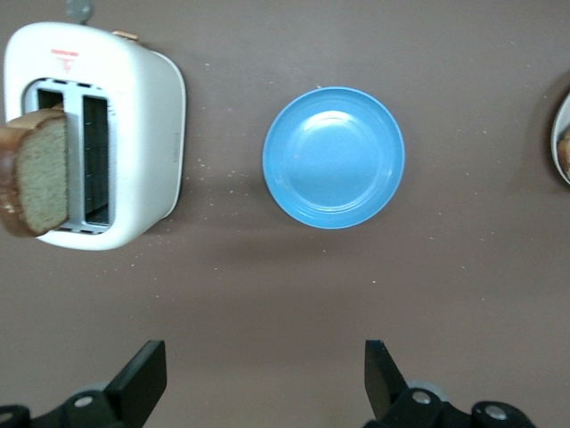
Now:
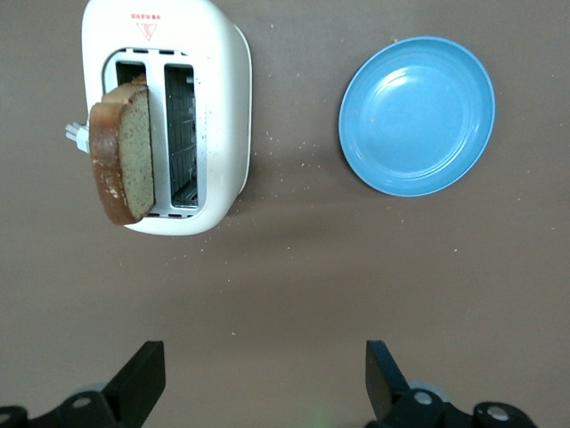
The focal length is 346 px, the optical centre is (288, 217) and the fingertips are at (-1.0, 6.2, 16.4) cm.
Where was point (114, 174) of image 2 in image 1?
[10, 192]
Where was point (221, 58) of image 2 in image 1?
[135, 94]
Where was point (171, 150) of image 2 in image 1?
[89, 171]
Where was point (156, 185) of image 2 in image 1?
[70, 202]
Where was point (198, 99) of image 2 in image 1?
[111, 128]
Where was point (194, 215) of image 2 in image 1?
[104, 232]
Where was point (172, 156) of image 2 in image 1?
[89, 177]
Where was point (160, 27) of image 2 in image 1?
[78, 63]
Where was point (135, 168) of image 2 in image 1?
[41, 186]
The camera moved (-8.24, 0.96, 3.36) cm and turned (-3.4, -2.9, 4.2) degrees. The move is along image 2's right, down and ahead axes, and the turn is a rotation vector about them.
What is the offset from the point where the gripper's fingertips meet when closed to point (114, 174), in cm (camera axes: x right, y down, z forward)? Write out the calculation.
In image 1: (10, 192)
Lens distortion: small
With the camera's turn undone = (10, 192) rotated by (3.4, 2.9, -4.2) degrees = (35, 192)
Shift in x = 35 − 114 = -79 px
Pixels from centre = 35 − 288 = -253 px
Depth = (focal length × move right − pixels from centre × move ahead) / shift = (346 × (-8.24) − (-253) × 3.36) / (-79) = (-2851.04 − (-850.08)) / (-79) = -2000.96 / (-79) = 25.3 cm
Right of the camera = (x − centre x) × depth / focal length = (114 − 288) × 25.3 / 346 = -12.7 cm
Down from the camera = (y − centre y) × depth / focal length = (174 − 217) × 25.3 / 346 = -3.1 cm
From the fingertips = (right, down, depth) − fingertips = (-12.7, -3.1, 25.3) − (-1.0, 6.2, 16.4) = (-11.7, -9.3, 8.9) cm
Would the fingertips close on that exact spot? no
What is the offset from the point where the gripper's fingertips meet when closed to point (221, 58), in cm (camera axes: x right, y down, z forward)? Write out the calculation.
In image 1: (135, 94)
Lens distortion: small
With the camera's turn undone = (135, 94) rotated by (3.4, 2.9, -4.2) degrees = (143, 84)
Shift in x = 143 − 221 = -78 px
Pixels from centre = 143 − 288 = -145 px
Depth = (focal length × move right − pixels from centre × move ahead) / shift = (346 × (-8.24) − (-145) × 3.36) / (-78) = (-2851.04 − (-487.2)) / (-78) = -2363.84 / (-78) = 30.3 cm
Right of the camera = (x − centre x) × depth / focal length = (221 − 288) × 30.3 / 346 = -5.9 cm
Down from the camera = (y − centre y) × depth / focal length = (58 − 217) × 30.3 / 346 = -13.9 cm
From the fingertips = (right, down, depth) − fingertips = (-5.9, -13.9, 30.3) − (-1.0, 6.2, 16.4) = (-4.9, -20.1, 13.9) cm
Would the fingertips close on that exact spot? no
